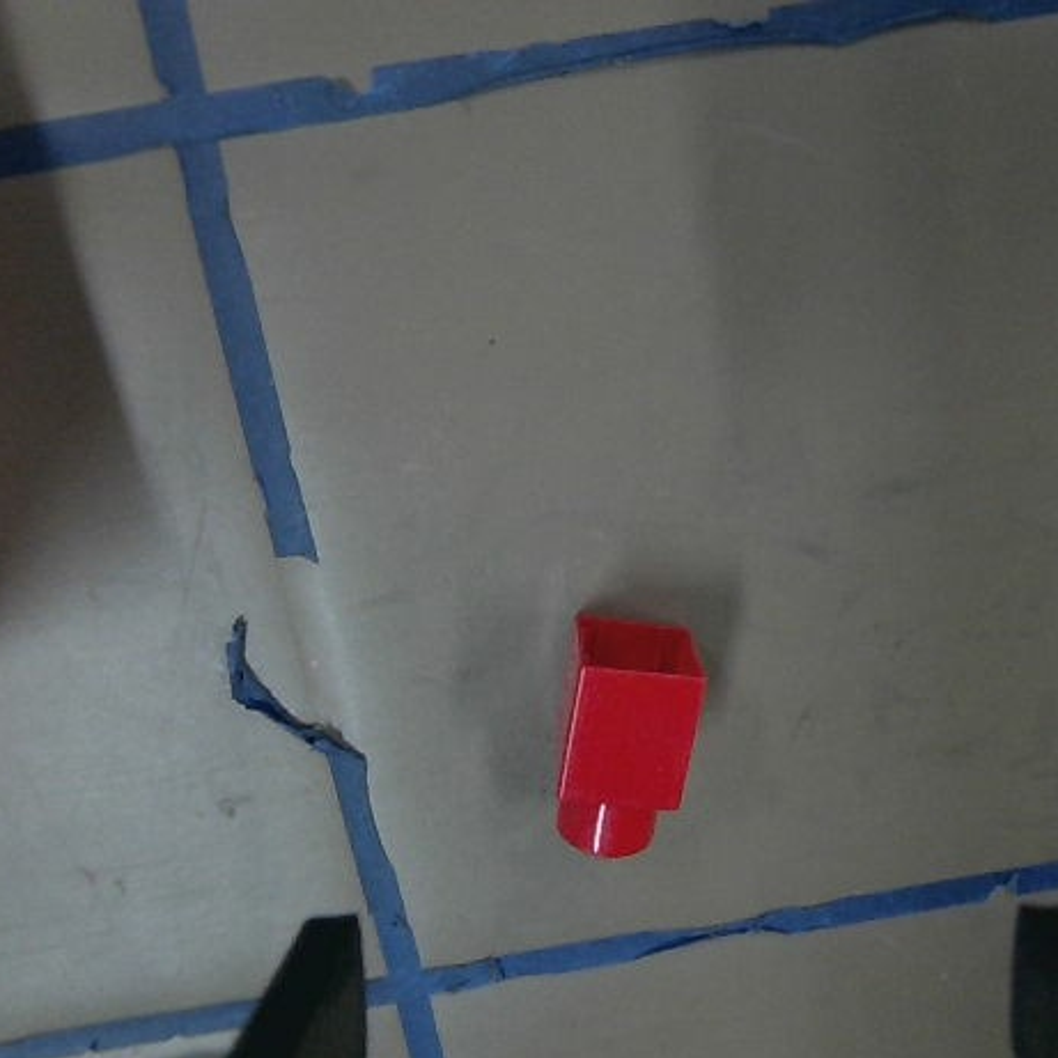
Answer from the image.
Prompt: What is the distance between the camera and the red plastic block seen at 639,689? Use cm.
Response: From the lens, the red plastic block seen at 639,689 is about 25.3 cm away.

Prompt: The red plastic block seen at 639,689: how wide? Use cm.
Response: For the red plastic block seen at 639,689, the width is 3.0 cm.

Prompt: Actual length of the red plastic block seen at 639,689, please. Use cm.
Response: The actual length of the red plastic block seen at 639,689 is close to 5.9 cm.

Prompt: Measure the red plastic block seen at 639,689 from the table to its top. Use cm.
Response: The red plastic block seen at 639,689 stands 3.1 cm high.

